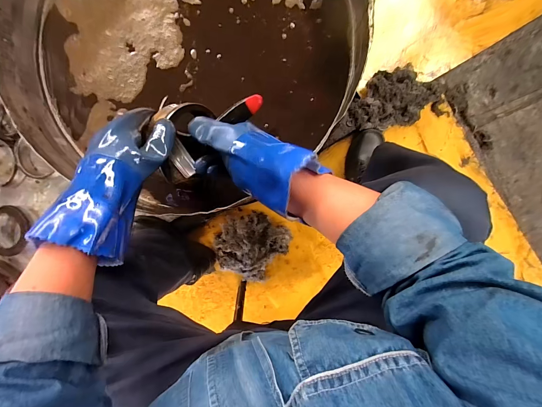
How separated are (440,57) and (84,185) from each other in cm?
83.4

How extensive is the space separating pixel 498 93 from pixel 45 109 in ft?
3.252

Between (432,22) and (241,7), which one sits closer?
(241,7)

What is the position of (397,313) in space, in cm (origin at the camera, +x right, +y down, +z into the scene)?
(11.0, 9.5, 23.0)

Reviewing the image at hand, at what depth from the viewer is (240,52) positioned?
45.0 centimetres

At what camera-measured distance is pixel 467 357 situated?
170 mm

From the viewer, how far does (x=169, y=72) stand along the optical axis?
458 mm

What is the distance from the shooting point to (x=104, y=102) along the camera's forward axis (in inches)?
18.34

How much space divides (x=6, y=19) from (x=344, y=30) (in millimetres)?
528

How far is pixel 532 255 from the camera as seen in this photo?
612 mm

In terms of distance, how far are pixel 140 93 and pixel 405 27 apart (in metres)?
0.679

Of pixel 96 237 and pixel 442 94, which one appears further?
pixel 442 94

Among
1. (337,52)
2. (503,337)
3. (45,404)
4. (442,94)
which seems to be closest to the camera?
(503,337)

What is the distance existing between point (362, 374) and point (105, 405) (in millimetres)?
254

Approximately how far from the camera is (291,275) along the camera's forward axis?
757 mm

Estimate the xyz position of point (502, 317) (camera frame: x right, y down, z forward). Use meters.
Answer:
(0.146, 0.072, 0.168)

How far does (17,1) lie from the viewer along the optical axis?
0.416 meters

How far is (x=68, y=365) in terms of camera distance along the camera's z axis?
257 millimetres

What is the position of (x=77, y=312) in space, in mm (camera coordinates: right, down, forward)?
(-194, 109, 264)

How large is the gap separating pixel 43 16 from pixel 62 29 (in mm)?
35

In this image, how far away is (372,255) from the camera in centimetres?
25.3

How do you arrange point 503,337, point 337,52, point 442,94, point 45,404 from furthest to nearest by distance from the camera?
point 442,94 → point 337,52 → point 45,404 → point 503,337

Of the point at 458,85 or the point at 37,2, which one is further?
the point at 458,85
